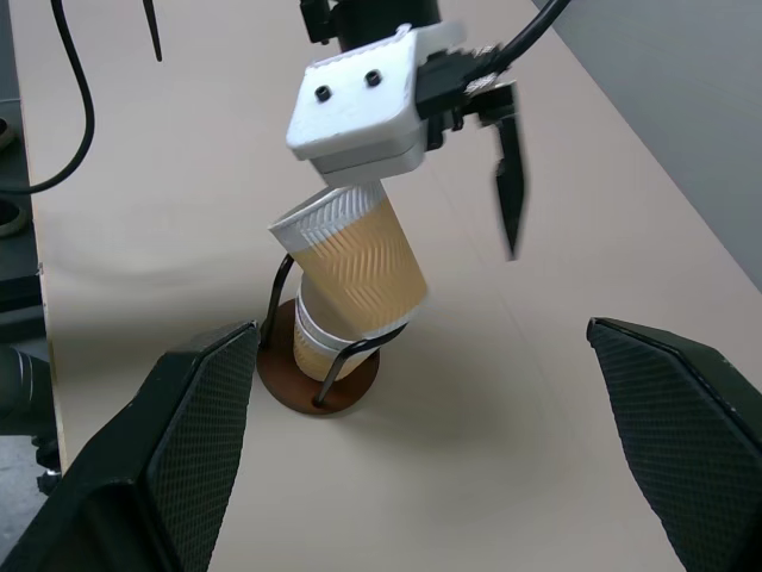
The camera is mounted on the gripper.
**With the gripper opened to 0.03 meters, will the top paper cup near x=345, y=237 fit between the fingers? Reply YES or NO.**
NO.

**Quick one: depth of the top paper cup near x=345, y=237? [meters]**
0.230 meters.

